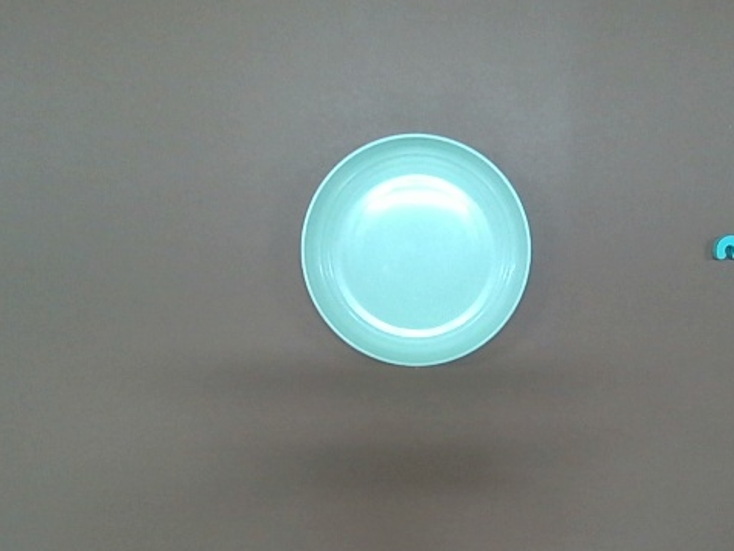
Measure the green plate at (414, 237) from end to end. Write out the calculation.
True size ~ 19.7 cm
Edges: (416, 134), (416, 365)
Size in pixels = 365 - 134 = 231 px
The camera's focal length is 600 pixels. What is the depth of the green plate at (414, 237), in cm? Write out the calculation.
Depth = focal length * true size / size in pixels = 600 * 19.7 / 231 = 51.2 cm
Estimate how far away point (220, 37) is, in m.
0.50
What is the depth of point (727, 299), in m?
0.55
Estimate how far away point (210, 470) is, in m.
0.58
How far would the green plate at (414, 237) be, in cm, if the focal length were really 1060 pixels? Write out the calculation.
Depth = focal length * true size / size in pixels = 1060 * 19.7 / 231 = 90.4 cm
